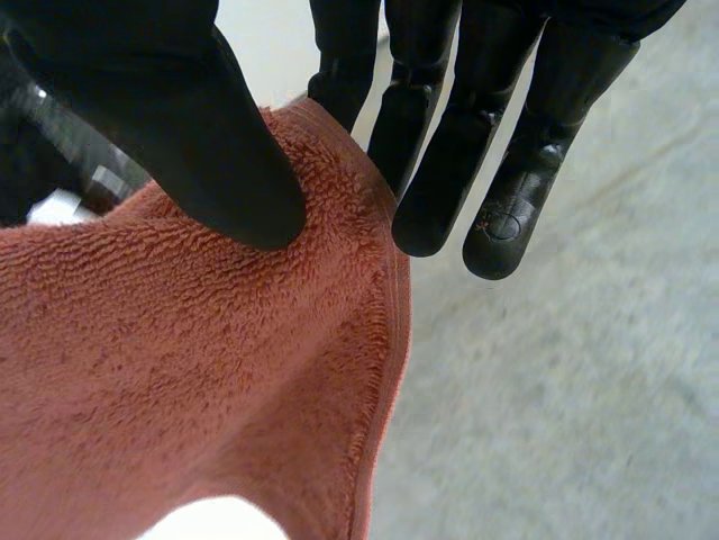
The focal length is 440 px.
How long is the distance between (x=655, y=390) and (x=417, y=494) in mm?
382

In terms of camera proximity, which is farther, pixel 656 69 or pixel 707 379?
pixel 656 69

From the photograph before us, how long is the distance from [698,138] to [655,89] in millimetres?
117

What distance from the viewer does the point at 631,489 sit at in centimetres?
60.3

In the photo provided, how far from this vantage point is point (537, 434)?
2.160 ft

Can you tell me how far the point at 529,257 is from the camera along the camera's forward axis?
0.745 m

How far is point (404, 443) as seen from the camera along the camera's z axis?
71.1cm

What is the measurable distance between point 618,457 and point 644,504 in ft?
0.203

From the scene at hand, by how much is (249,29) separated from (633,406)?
889mm

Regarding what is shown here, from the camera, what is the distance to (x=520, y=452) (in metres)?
0.658

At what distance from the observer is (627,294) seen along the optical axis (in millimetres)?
681

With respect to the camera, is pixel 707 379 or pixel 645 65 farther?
pixel 645 65

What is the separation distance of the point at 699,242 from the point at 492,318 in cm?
33.1

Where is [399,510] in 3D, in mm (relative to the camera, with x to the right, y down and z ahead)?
(68, 378, 683)

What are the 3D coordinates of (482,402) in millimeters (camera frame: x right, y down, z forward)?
(200, 214, 696)

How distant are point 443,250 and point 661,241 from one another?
0.340 meters

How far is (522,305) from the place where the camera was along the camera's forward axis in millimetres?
723

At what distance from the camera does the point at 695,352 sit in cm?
63.0

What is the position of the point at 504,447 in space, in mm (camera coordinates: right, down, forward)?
(226, 273, 666)

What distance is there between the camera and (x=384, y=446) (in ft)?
2.355
